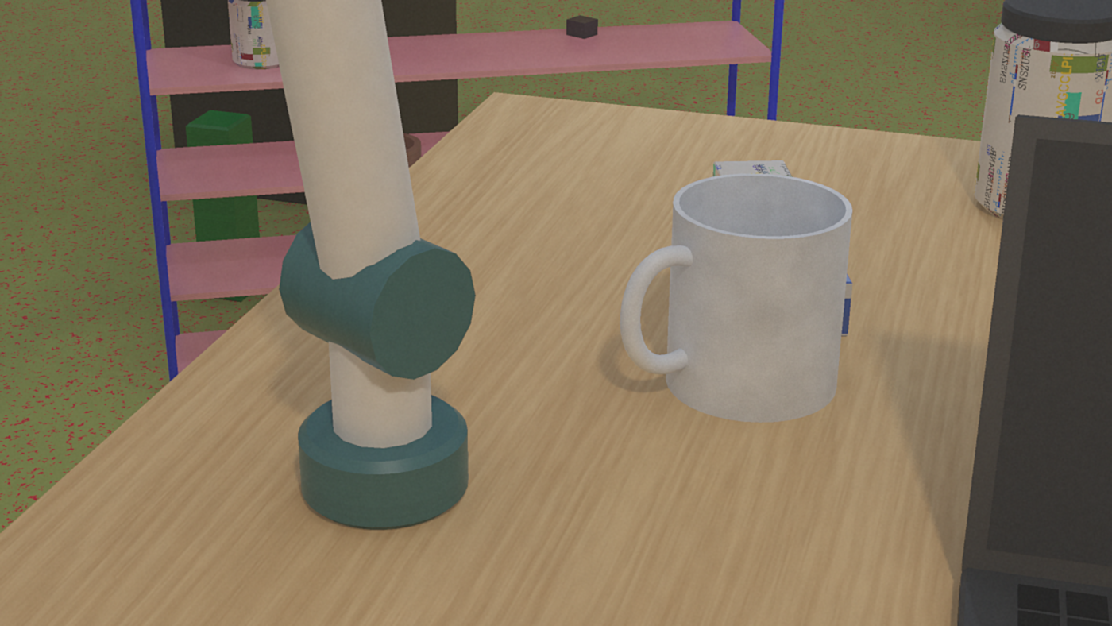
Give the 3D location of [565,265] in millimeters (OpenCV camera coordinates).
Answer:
(6, -29, 1001)

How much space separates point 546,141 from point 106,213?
175.6 cm

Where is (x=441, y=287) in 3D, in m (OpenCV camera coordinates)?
(-0.049, -0.011, 0.704)

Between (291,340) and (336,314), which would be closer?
(336,314)

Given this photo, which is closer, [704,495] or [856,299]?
[704,495]

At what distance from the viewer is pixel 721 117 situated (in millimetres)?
1259

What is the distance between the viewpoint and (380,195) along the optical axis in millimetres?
676

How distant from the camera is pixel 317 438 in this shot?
736 mm

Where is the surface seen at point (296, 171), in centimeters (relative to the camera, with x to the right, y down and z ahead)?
(-33.9, -18.4, 215.8)

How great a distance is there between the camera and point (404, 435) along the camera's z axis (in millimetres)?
730

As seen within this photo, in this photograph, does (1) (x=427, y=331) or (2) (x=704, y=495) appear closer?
(1) (x=427, y=331)

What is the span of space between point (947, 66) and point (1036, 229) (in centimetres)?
305.8

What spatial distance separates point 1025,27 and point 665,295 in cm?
28.7

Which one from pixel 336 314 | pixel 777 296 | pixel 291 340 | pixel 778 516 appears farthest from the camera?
pixel 291 340

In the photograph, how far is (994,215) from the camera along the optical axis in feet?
3.54

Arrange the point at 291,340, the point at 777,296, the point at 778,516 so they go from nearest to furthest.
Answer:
the point at 778,516, the point at 777,296, the point at 291,340

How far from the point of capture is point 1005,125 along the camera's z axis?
104.6cm

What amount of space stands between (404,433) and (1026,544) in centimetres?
26.9

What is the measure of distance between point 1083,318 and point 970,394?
192mm

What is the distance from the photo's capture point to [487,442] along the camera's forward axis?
2.642 ft

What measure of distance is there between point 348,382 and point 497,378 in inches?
6.22

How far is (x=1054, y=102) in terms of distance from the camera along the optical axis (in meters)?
1.02

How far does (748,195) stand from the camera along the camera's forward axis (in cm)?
86.5
